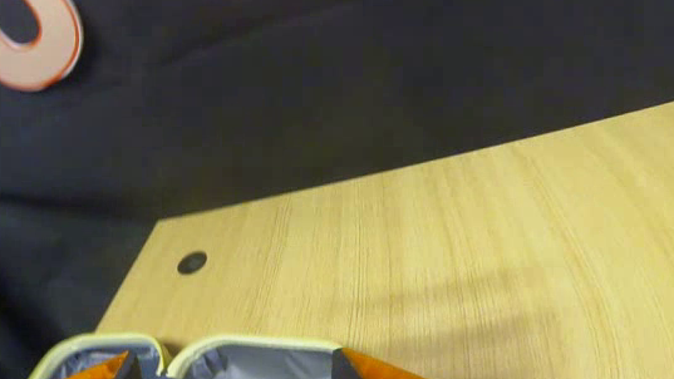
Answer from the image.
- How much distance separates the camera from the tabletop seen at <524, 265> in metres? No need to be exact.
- Its depth is about 0.42 meters.
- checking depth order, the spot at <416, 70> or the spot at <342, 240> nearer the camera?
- The spot at <416, 70>.
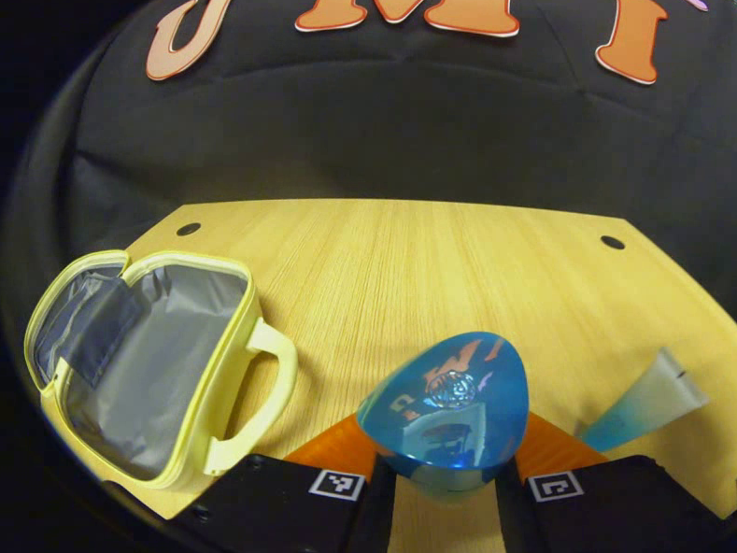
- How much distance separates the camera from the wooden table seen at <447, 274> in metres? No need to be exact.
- Its depth is about 0.39 meters.
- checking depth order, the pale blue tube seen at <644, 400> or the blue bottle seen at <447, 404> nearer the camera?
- The blue bottle.
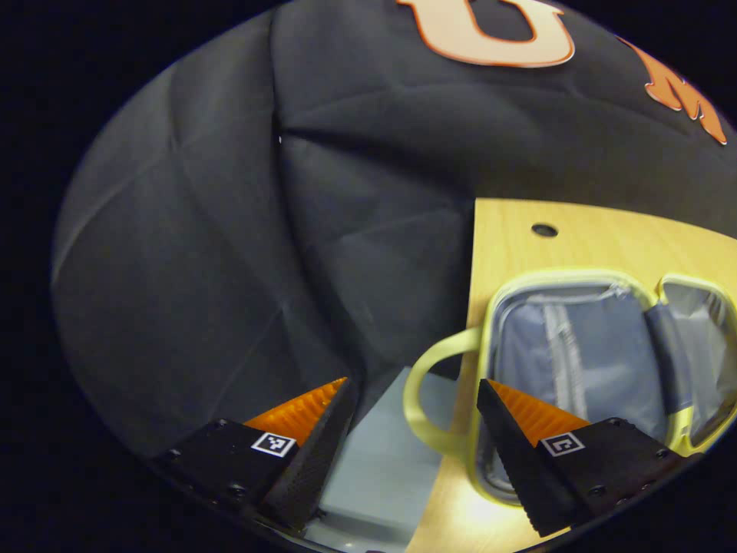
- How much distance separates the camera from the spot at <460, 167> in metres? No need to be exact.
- Its depth is about 0.44 meters.
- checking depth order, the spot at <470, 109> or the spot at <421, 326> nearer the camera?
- The spot at <470, 109>.
